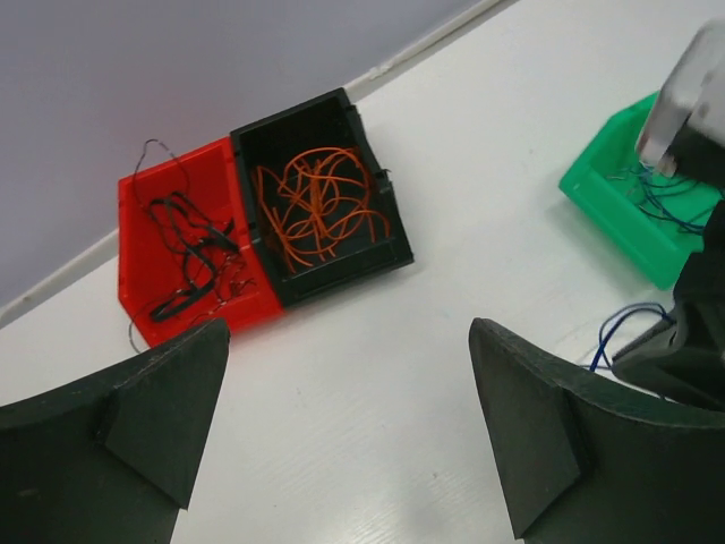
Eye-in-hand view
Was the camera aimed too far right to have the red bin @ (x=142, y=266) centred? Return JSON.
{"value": "yes"}
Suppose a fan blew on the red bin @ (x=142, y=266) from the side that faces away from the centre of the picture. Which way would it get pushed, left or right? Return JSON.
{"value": "right"}
